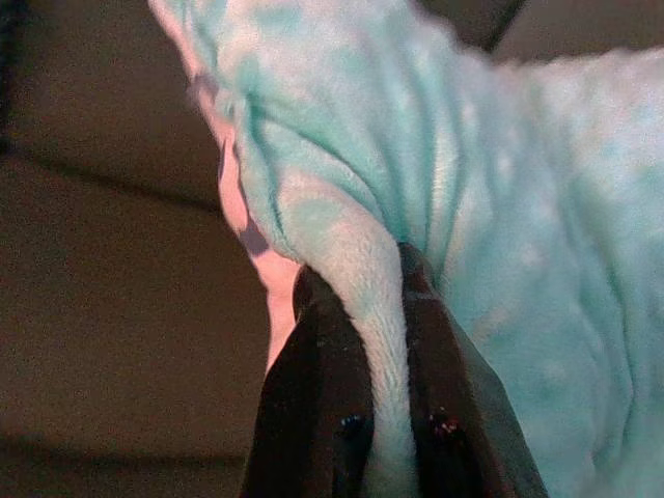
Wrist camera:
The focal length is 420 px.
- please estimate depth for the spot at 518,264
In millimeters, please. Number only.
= 112
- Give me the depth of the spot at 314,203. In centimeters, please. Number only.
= 8.4
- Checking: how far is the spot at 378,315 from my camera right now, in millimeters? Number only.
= 66
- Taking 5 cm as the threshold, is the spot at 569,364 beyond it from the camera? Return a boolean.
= True
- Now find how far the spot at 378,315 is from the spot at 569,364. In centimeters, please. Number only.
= 7.3
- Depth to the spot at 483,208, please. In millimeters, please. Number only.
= 112
